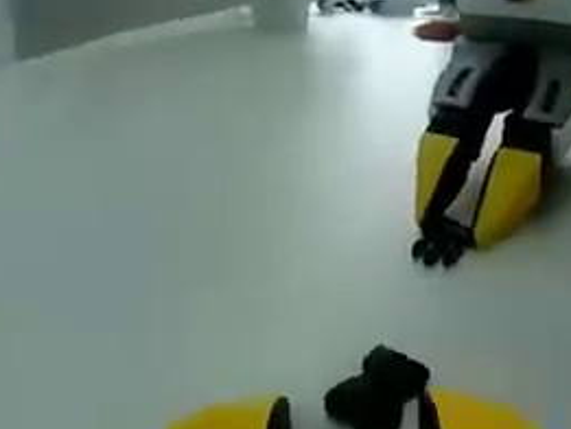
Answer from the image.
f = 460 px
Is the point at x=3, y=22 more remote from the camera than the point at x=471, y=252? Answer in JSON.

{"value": true}

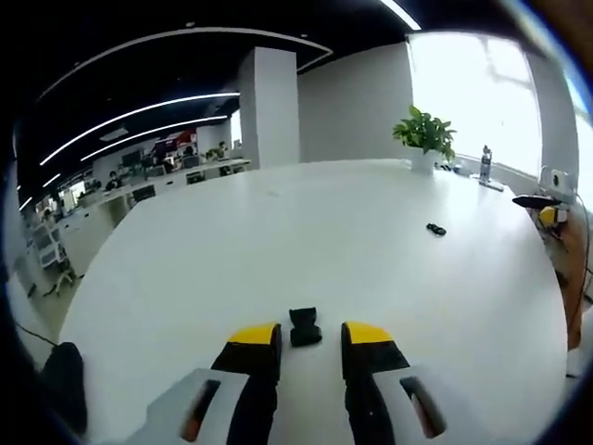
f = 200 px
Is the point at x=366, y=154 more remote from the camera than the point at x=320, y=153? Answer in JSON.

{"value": false}

